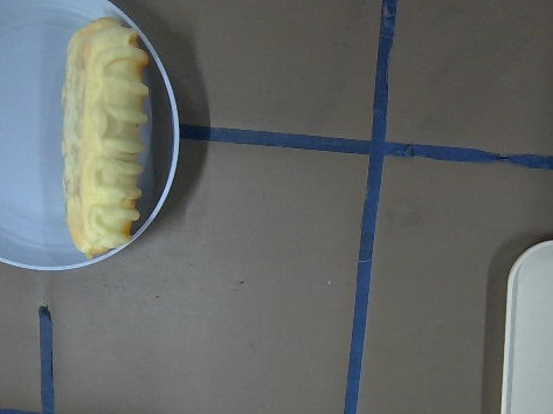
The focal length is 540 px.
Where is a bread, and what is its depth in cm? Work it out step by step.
Pixel: (104, 91)
Opposite edges: (105, 18), (105, 252)
Span in the image = 252 - 18 = 234 px
Real span ≈ 14.9 cm
Distance from the camera = focal length · real span / span in the image = 540 · 14.9 / 234 = 34.4 cm
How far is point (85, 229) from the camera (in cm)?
35.1
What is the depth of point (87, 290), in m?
0.422
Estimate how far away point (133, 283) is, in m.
0.419
